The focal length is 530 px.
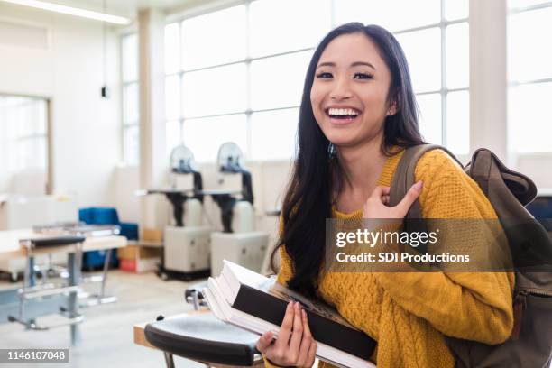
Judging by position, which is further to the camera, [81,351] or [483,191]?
[81,351]

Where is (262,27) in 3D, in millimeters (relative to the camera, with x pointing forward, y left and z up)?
(6957, 185, 2072)

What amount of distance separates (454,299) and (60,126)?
8.01m

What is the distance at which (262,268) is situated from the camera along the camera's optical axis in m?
6.10

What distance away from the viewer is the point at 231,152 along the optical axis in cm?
628

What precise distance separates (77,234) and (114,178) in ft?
16.2

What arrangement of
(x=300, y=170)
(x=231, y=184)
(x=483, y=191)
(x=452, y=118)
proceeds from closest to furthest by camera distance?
(x=483, y=191) → (x=300, y=170) → (x=452, y=118) → (x=231, y=184)

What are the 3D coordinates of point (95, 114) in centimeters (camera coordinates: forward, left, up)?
(846, 291, 113)

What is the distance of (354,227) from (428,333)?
0.91 feet

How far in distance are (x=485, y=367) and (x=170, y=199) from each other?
621 centimetres

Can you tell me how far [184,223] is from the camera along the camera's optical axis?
6.92m

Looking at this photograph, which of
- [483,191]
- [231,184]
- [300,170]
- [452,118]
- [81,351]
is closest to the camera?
[483,191]

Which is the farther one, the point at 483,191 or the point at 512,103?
the point at 512,103

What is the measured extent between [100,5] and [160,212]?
3.09 meters

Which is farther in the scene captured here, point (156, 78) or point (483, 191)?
point (156, 78)

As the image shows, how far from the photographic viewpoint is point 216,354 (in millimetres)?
1548

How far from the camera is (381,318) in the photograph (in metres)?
1.01

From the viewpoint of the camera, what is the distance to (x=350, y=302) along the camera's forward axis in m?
1.09

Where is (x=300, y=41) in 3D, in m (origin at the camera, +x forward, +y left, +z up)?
(6.48, -0.31, 1.75)

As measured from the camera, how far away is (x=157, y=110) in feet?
25.1

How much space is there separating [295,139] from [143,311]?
4.21 meters

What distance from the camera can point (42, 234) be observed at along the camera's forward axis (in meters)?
4.02

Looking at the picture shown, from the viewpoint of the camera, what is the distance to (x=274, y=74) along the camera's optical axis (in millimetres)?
6816
